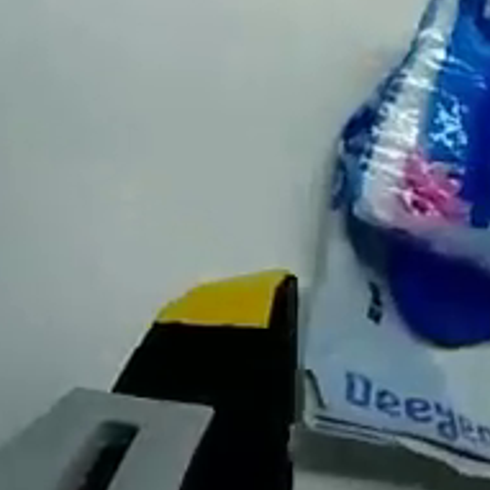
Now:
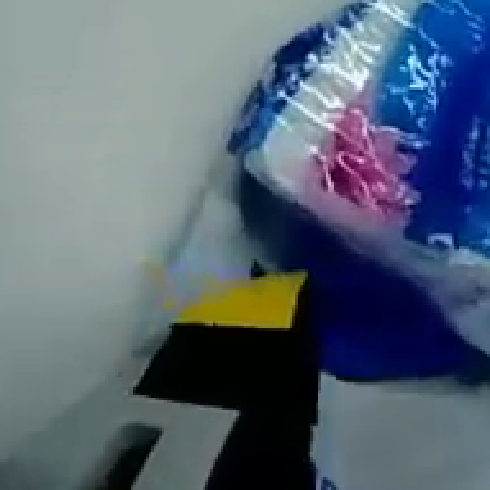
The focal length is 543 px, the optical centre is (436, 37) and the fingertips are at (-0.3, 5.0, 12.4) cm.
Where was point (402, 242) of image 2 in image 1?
[470, 232]
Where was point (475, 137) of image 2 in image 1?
out of view
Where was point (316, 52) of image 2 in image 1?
[376, 124]
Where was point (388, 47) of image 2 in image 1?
[423, 108]
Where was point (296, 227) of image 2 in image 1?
[392, 244]
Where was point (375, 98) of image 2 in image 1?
[425, 146]
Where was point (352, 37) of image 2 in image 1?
[397, 107]
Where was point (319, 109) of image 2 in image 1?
[390, 162]
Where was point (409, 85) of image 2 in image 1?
[444, 131]
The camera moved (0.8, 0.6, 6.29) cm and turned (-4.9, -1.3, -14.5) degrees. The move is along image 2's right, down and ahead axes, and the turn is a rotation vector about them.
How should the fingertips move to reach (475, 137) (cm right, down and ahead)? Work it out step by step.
Same point in image 1: out of view, so can't triangulate
Depth ≈ 13.9 cm
Right of the camera = (x - centre x) · depth / focal length = (475 - 436) · 13.9 / 543 = 1.0 cm
Down from the camera = (y - centre y) · depth / focal length = (137 - 37) · 13.9 / 543 = 2.6 cm
Offset = (right, down, depth) - fingertips = (1.0, 2.6, 13.9) - (-0.3, 5.0, 12.4) = (1.3, -2.4, 1.5) cm
Would closing now pinch that exact spot? no
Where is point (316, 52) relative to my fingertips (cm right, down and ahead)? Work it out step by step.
Same point in image 1: (376, 124)
Lens distortion: small
With the camera's turn undone = (376, 124) rotated by (4.9, 1.3, 14.5) degrees = (375, 61)
Parallax in x = 375 - 316 = 59 px
Pixels from centre = 375 - 436 = -61 px
Depth = (focal length · move right - pixels from centre · move ahead) / parallax = (543 · 0.8 - (-61) · 6.29) / 59 = (434.4 - (-383.69)) / 59 = 818.09 / 59 = 13.9 cm
Right of the camera = (x - centre x) · depth / focal length = (316 - 436) · 13.9 / 543 = -3.1 cm
Down from the camera = (y - centre y) · depth / focal length = (52 - 37) · 13.9 / 543 = 0.4 cm
Offset = (right, down, depth) - fingertips = (-3.1, 0.4, 13.9) - (-0.3, 5.0, 12.4) = (-2.8, -4.6, 1.5) cm
Would closing now pinch that exact spot? no
